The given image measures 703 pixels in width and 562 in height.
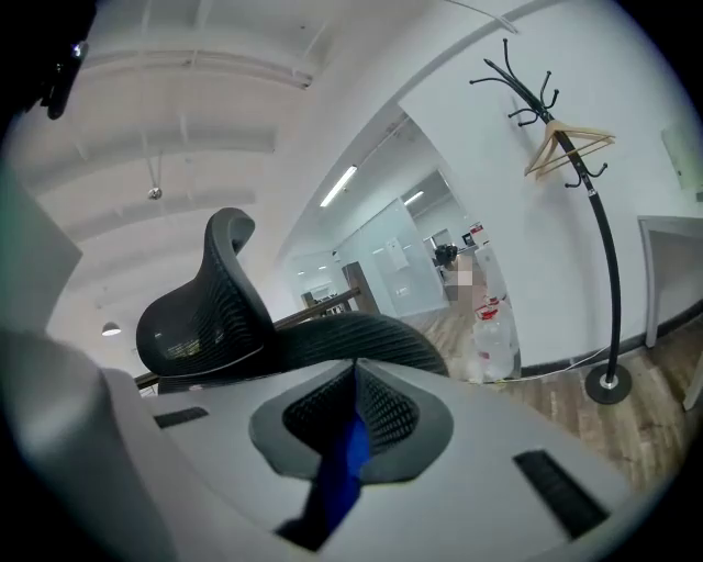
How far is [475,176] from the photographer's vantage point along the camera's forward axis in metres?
0.730

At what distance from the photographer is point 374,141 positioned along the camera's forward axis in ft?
4.084

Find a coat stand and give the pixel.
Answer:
(599,218)

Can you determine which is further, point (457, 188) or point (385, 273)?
point (385, 273)

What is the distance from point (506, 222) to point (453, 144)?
0.554m

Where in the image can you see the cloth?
(349, 454)

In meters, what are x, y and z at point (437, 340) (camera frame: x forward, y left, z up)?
(1.916, -1.044, -0.782)

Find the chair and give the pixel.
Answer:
(209,312)

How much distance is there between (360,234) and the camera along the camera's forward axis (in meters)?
3.945

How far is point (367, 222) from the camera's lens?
368.3 centimetres

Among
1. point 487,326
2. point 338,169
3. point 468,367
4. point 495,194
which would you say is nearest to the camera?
point 495,194

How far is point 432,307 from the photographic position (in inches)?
124.11

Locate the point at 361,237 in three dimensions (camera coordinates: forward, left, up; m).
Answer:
(3.943, -0.158, 1.011)

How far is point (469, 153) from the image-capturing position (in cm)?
70.1

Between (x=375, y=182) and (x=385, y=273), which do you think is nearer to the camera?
(x=375, y=182)

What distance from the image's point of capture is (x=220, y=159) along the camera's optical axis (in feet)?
5.961

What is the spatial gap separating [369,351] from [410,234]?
3.298m

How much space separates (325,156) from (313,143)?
314 millimetres

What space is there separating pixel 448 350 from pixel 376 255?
2.630 m

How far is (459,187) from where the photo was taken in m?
2.190
